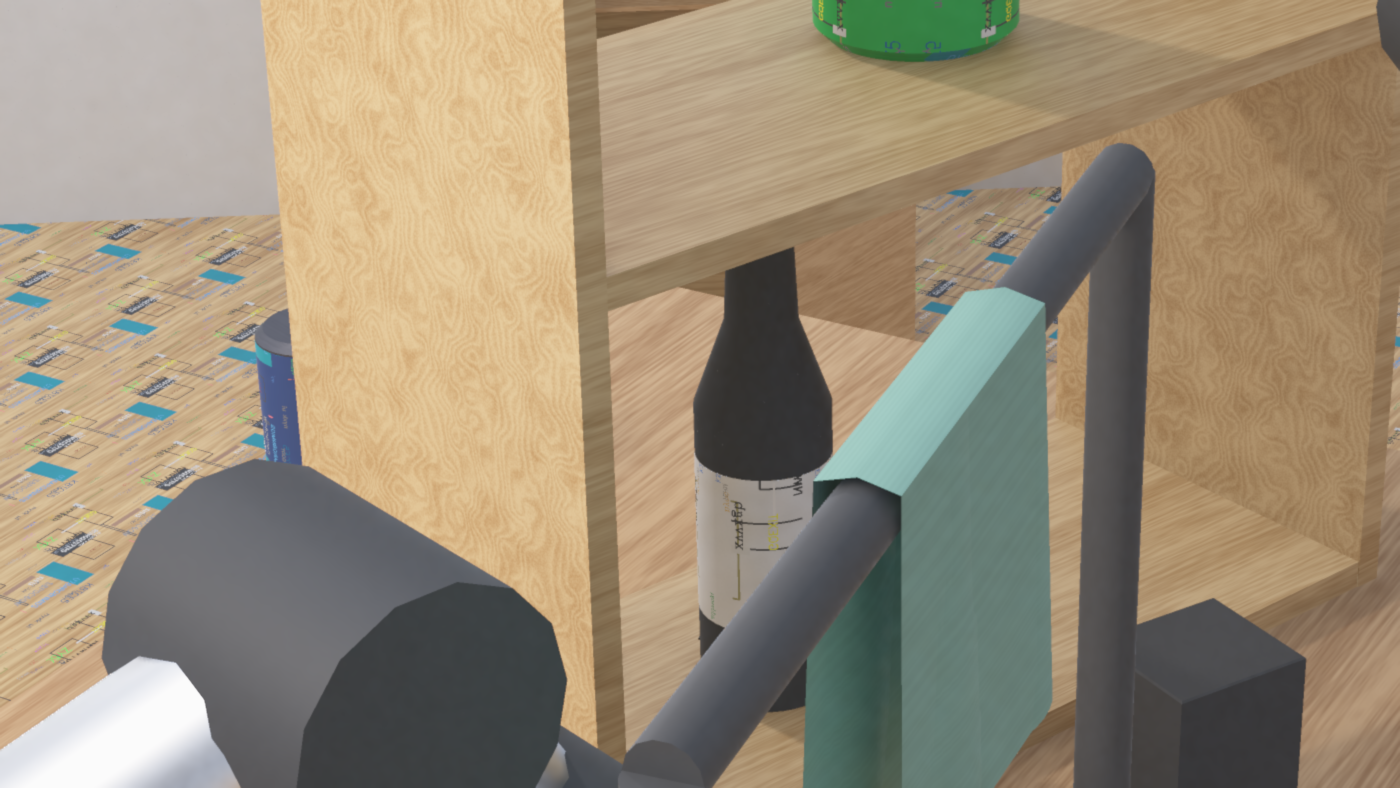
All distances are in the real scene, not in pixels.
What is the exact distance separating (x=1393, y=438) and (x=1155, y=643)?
2.190 meters

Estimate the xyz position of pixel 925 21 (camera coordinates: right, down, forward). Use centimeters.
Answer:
(9.4, -15.5, 131.7)

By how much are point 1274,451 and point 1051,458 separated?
12.7cm

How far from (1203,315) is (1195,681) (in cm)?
32.1

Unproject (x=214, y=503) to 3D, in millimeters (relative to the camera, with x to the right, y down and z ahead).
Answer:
(-154, 35, 1007)

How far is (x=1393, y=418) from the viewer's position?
344.4 centimetres

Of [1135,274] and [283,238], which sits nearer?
[1135,274]

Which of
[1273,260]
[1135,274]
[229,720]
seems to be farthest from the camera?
[1273,260]

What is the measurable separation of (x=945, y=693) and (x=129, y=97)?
318.7 centimetres

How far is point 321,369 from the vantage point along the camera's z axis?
1304 millimetres

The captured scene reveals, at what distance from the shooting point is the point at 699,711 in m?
0.752

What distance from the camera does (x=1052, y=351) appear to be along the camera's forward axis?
361.7 cm

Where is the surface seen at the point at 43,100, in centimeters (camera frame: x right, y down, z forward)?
(-82.0, -36.7, 396.0)

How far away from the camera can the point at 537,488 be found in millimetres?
1195

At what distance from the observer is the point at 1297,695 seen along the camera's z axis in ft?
4.195

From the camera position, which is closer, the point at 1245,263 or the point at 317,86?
the point at 317,86

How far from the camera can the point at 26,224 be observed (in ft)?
13.217

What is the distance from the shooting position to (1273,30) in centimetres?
135.6

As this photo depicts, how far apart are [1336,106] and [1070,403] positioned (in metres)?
0.264

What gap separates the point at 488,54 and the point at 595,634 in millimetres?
224

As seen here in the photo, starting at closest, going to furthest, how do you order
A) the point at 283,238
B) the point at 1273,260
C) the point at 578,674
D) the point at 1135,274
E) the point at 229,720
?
the point at 229,720 → the point at 1135,274 → the point at 578,674 → the point at 283,238 → the point at 1273,260

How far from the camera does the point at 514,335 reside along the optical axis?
117.5cm
